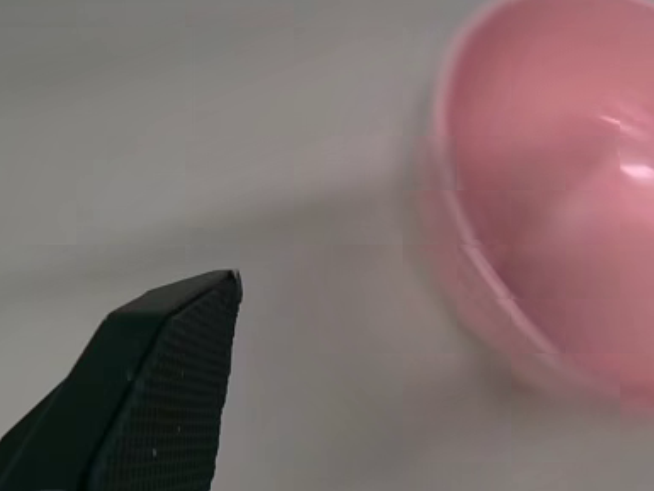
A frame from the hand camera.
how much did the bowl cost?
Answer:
there's no way to tell its price from the photo.
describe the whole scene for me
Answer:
a shiny pink bowl sits at the right, partly cut off by the edge of the frame, on a plain greyish surface. a dark gripper finger with a textured face pokes in from the lower left. the picture is a bit blurry.
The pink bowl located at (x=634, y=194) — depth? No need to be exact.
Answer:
About 242 millimeters
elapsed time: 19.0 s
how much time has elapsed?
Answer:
19.0 s
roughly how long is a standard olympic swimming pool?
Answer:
an olympic swimming pool is 50 metres long.
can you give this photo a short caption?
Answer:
pink bowl near a dark gripper
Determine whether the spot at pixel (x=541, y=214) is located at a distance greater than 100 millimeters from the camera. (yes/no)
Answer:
Yes
